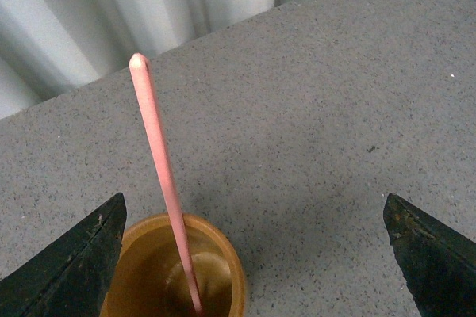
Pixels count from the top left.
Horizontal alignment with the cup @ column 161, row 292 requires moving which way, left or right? Left
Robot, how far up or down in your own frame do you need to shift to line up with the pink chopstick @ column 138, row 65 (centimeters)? 3.0 centimeters up
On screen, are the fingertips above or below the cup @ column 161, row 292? Above
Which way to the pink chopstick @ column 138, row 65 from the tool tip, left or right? Left
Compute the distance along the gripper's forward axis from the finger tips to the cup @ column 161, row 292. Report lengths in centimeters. About 6.6 centimeters
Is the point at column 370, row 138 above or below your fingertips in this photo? Above
